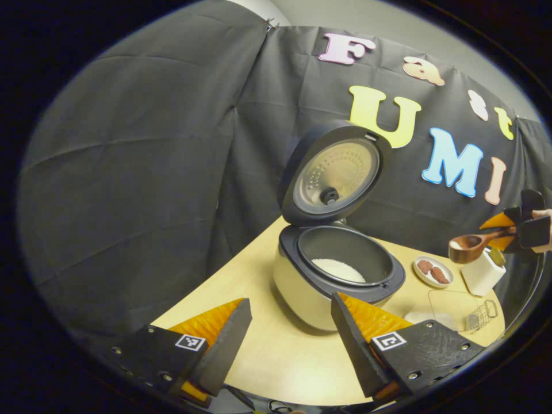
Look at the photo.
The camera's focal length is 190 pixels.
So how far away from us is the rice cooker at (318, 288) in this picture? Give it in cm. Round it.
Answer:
25 cm.
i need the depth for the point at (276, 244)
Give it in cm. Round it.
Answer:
61 cm.
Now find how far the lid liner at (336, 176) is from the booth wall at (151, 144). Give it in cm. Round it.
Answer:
62 cm.
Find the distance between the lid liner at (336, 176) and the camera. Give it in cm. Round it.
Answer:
38 cm.
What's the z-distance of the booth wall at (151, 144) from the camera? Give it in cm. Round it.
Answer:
51 cm.
